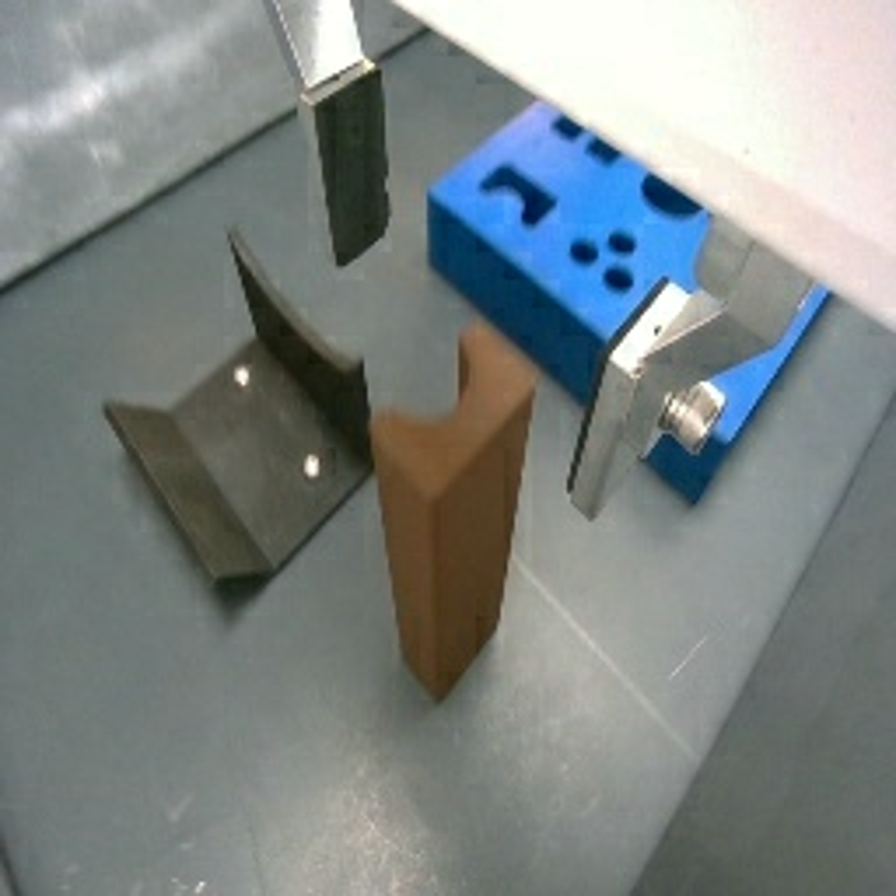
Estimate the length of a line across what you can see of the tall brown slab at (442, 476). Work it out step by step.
True size ≈ 13.6 cm
Endpoints: (413, 666), (464, 334)
Apparent size = √((464 − 413)² + (666 − 334)²) = 336 px
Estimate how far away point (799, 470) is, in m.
0.333
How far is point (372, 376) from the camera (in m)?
0.371
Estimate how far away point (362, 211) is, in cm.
15.0
